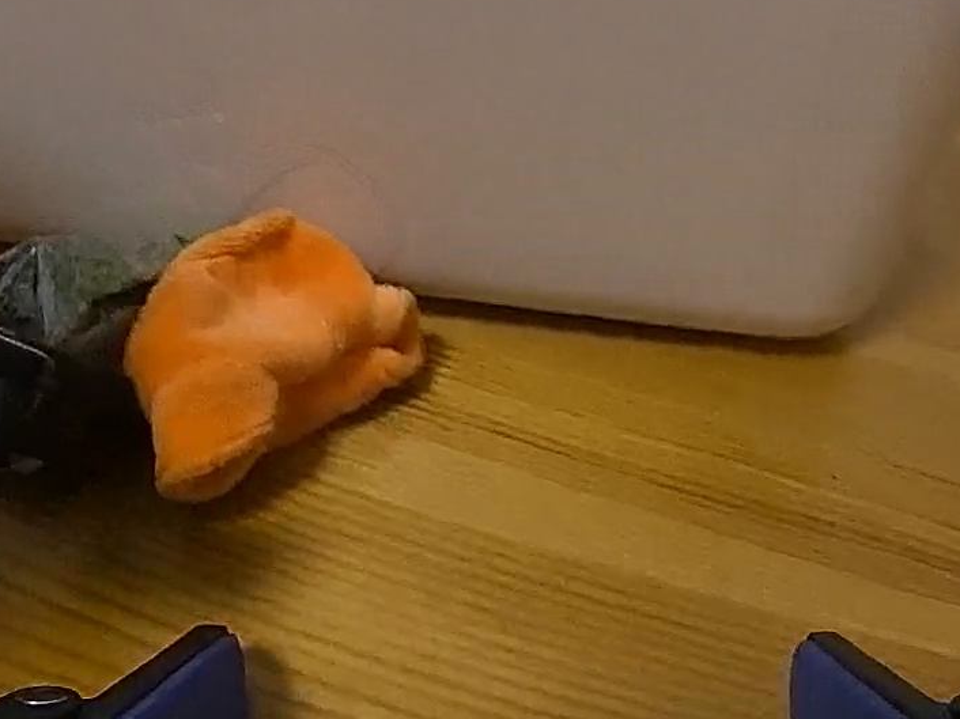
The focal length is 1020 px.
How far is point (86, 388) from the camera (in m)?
0.167
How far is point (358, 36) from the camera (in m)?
0.176
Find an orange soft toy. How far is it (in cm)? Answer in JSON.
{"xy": [261, 332], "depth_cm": 17.6}
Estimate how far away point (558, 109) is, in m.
0.187
